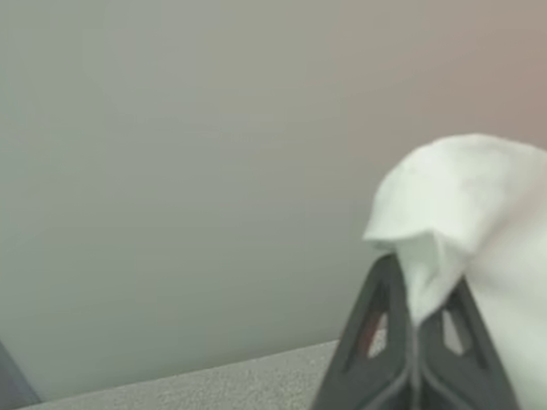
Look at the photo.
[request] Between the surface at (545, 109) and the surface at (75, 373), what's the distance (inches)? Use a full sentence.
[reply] The real-world distance between the surface at (545, 109) and the surface at (75, 373) is approximately 19.1 inches.
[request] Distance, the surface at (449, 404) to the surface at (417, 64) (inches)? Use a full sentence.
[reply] The Euclidean distance from the surface at (449, 404) to the surface at (417, 64) measures 15.8 inches.
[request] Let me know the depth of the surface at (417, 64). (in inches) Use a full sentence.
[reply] In this image, the depth of the surface at (417, 64) is roughly 17.6 inches.
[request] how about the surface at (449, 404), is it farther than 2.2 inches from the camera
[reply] yes
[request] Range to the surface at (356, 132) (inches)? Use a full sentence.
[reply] The depth of the surface at (356, 132) is 18.9 inches.
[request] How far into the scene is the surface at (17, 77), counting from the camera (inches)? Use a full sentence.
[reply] The camera is separated from the surface at (17, 77) by 18.6 inches.
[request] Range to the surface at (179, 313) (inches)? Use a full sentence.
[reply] The surface at (179, 313) lies at roughly 23.3 inches from the camera.
